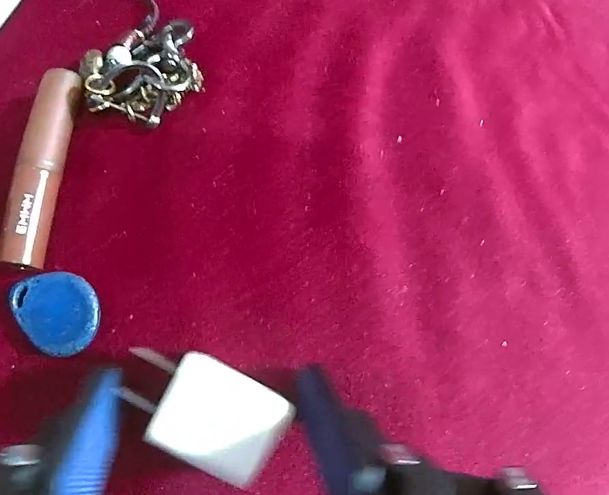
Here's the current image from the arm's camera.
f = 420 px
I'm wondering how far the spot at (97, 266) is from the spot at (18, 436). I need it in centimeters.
6.6 centimeters.
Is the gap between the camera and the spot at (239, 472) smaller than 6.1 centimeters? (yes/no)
No.
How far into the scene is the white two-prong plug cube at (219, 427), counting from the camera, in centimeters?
10.0 centimeters.
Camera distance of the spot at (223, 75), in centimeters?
14.8 centimeters.
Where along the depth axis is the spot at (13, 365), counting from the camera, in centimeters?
11.1 centimeters.
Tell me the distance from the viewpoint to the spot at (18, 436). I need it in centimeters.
10.6 centimeters.
